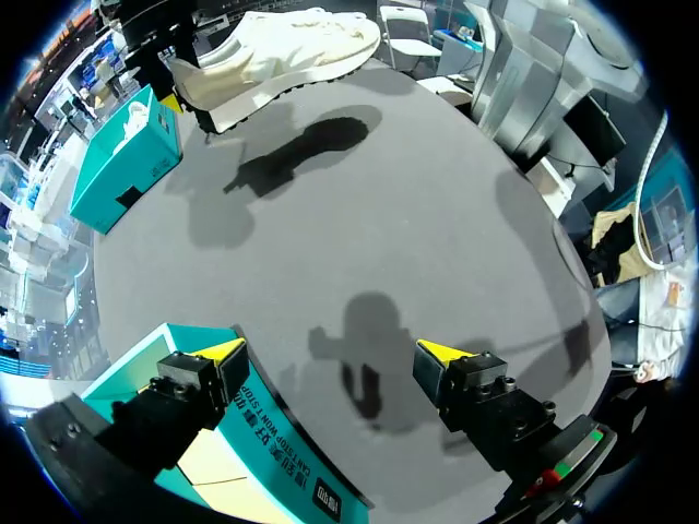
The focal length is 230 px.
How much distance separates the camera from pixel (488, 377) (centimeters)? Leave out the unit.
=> 6
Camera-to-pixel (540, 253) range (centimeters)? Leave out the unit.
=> 31
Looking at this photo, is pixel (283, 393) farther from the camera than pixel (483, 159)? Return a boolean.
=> False
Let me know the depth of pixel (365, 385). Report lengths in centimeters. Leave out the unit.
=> 27
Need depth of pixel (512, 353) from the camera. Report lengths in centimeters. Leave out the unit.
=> 26
